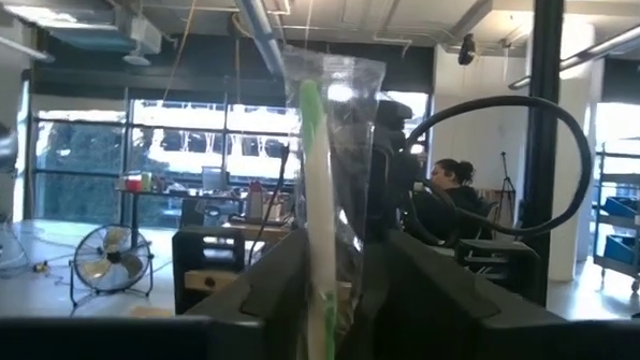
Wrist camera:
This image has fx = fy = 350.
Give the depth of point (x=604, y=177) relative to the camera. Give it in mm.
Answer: Roughly 3902 mm from the viewpoint.
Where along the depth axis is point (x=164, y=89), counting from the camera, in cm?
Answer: Depth: 455.0 cm.
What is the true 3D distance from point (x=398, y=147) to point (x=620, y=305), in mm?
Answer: Approximately 4199 mm.
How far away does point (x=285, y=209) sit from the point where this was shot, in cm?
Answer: It's about 221.1 cm away.
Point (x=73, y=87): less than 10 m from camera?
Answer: Yes
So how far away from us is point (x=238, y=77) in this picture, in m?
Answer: The depth is 4.524 m.
